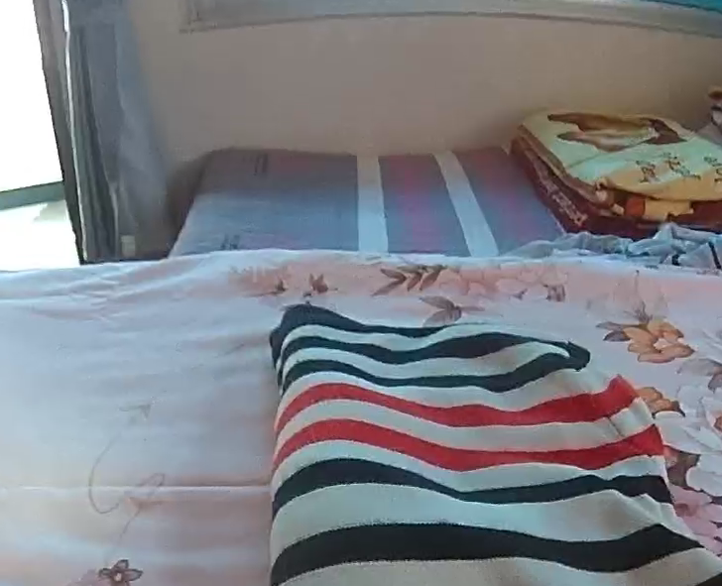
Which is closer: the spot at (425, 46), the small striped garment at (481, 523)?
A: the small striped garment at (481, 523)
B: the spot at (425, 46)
A
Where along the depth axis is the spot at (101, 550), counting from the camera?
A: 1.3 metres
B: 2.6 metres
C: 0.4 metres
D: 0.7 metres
C
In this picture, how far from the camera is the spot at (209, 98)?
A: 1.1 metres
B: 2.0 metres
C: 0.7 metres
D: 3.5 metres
B
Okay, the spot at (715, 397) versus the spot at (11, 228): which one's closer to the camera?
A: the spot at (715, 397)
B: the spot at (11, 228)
A
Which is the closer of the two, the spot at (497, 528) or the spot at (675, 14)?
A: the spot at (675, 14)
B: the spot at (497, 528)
B
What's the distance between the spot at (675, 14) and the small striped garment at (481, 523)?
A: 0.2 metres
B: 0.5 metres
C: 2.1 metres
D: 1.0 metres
C
